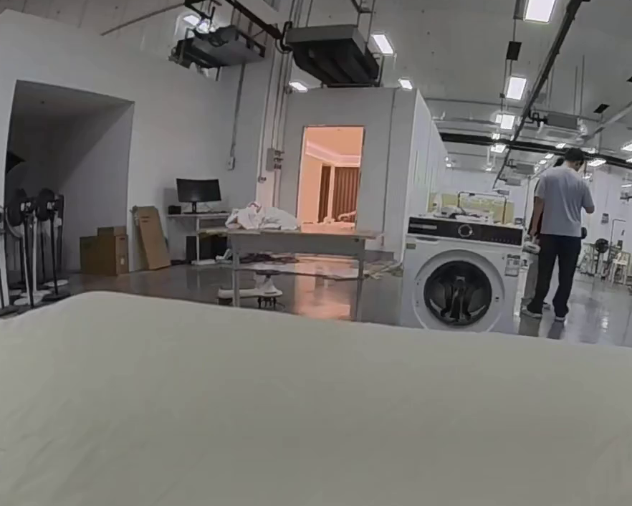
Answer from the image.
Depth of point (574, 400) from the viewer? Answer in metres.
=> 0.53 metres
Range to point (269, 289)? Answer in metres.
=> 3.52 metres
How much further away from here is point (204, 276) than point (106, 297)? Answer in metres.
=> 4.13 metres
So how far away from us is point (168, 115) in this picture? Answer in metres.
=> 6.02 metres
